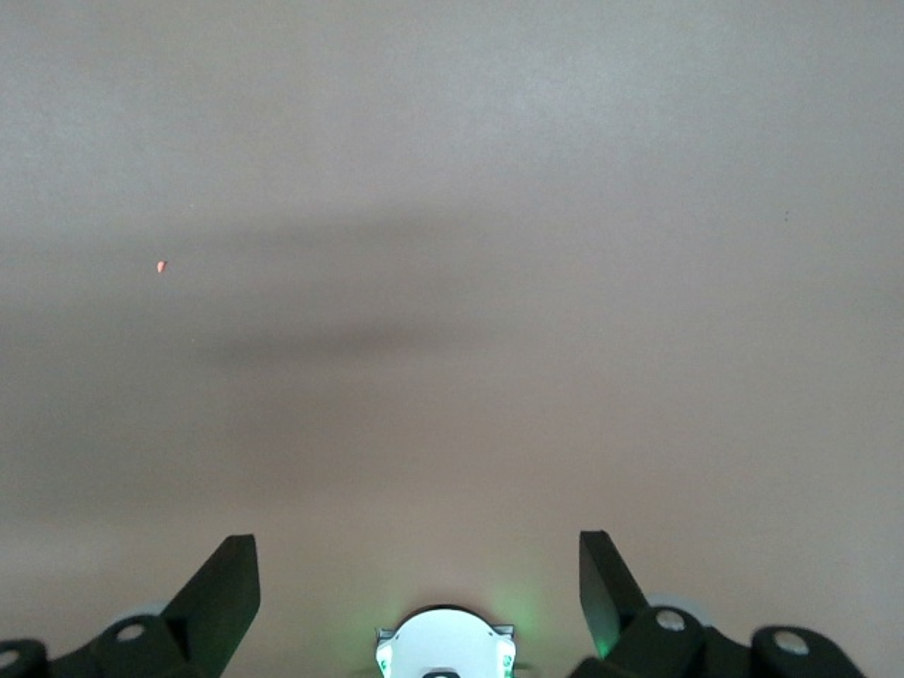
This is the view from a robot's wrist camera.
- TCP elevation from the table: 43.6 cm.
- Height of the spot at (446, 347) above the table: 0.0 cm.
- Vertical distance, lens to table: 57.1 cm.
